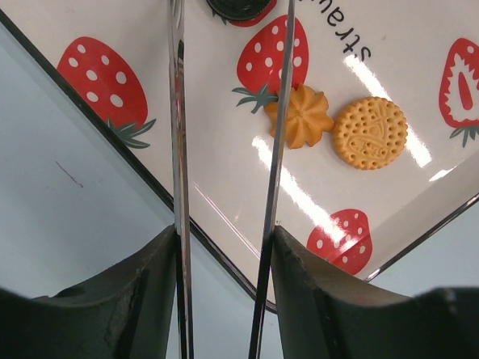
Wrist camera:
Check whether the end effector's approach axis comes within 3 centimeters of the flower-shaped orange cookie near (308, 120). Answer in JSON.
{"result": false}
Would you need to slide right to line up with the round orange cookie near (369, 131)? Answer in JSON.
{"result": true}
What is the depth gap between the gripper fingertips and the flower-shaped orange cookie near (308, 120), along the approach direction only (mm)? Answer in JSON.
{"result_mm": 86}
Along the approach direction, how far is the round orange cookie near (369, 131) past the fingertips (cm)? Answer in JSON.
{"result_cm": 8.3}
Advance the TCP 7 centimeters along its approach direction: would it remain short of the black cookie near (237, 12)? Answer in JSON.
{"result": true}
